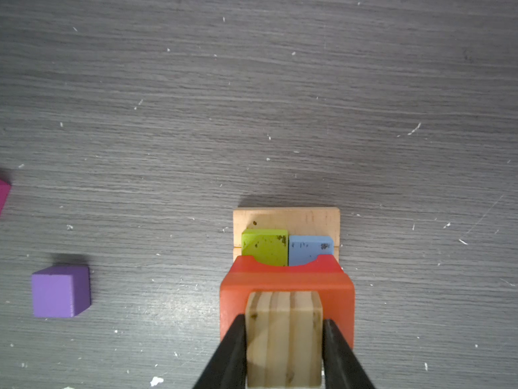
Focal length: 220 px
Vertical misalignment, gripper frame, to the ridged tan square block at <284, 315>: how much and which way, in cm? 1.5 cm up
Quick one: lateral offset from the jaws to the purple cube at <60, 284>, in cm? 16.3 cm left
how far till the fingertips are even with the purple cube at <60, 284>
Use cm. ~5.8 cm
